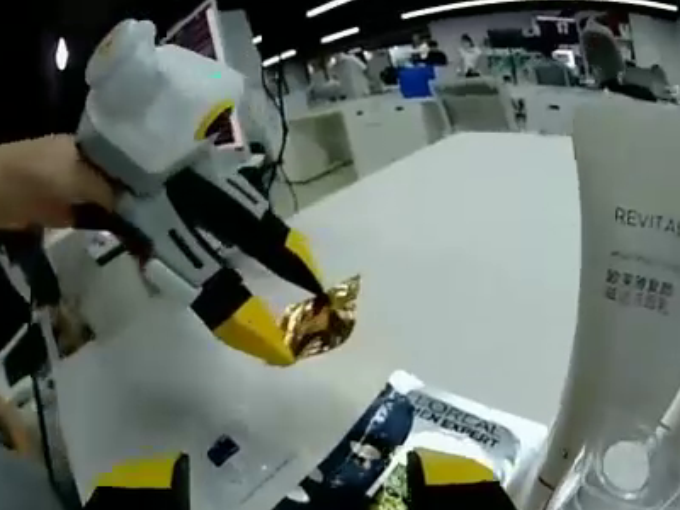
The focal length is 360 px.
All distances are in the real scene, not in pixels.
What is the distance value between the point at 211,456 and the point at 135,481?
177 millimetres

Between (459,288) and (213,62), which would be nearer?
(213,62)

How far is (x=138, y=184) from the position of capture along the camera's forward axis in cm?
16.3

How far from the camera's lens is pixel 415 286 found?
0.366 m

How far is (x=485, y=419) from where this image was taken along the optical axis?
205 millimetres

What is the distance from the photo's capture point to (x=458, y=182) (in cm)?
62.8

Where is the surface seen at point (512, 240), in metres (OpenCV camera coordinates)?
(0.212, -0.022, 0.407)

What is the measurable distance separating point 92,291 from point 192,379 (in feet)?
5.314

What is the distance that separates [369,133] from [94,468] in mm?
2817

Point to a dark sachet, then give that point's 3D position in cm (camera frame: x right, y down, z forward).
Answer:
[396,509], at (3.6, 13.8, 16.1)

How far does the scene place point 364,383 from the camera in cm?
26.3

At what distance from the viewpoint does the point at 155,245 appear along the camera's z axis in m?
0.167

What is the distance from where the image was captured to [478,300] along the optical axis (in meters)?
0.322

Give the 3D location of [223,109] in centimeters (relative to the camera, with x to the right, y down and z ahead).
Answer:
(-5.5, -7.4, 16.3)

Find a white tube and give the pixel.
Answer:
[636,294]

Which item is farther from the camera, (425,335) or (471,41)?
(471,41)

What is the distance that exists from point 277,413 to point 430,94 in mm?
2760

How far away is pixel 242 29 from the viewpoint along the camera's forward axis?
393.2cm

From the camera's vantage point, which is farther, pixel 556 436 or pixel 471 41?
pixel 471 41
